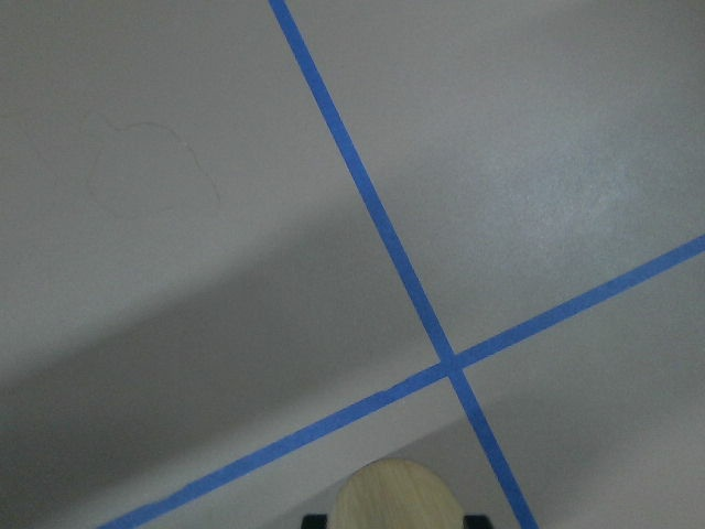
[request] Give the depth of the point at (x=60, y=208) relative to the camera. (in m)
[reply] 0.320 meters
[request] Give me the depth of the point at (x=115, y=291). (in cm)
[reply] 31.6 centimeters
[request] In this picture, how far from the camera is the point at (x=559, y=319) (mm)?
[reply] 326 millimeters
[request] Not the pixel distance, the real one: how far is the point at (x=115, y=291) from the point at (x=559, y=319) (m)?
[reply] 0.280 meters
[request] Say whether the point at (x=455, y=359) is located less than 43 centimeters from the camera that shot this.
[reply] yes
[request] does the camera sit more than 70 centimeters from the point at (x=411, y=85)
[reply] no
